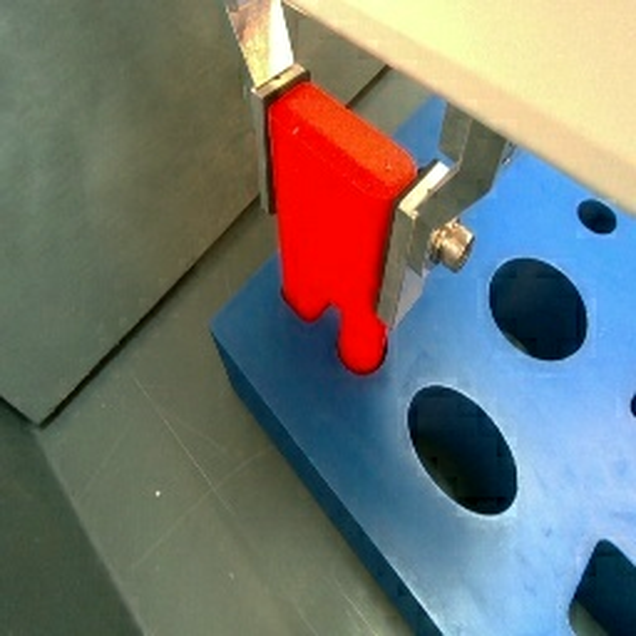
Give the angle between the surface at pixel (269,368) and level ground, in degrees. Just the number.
0
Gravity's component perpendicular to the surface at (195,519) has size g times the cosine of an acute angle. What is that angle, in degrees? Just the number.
0
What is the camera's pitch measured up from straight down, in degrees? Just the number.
34
